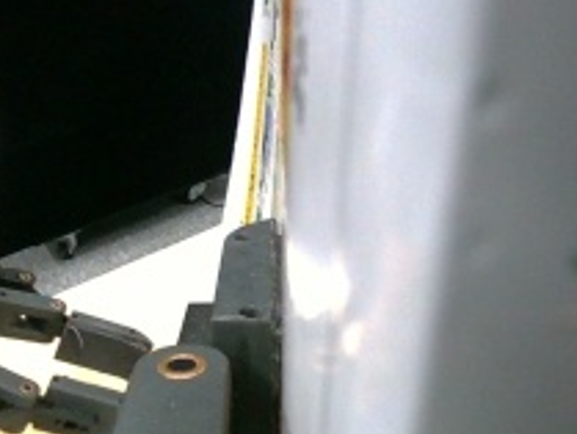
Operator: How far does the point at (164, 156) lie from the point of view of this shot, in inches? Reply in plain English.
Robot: From the lens, the point at (164, 156) is about 60.2 in away.
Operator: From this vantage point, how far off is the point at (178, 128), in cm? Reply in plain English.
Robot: The camera sees the point at (178, 128) at a depth of 151.6 cm.
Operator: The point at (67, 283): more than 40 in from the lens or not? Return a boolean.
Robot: True
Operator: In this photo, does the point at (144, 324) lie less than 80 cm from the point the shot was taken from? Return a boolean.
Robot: True
